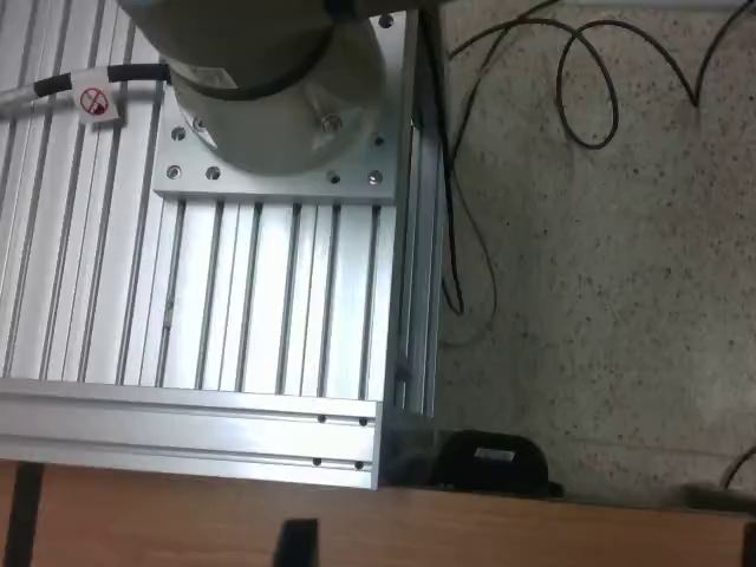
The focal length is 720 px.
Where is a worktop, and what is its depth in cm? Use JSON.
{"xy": [178, 525], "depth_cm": 56.4}
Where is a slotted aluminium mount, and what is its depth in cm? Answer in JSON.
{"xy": [202, 307], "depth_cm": 53.9}
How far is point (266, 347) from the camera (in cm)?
52.8
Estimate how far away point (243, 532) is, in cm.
55.7
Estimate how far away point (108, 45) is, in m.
0.60
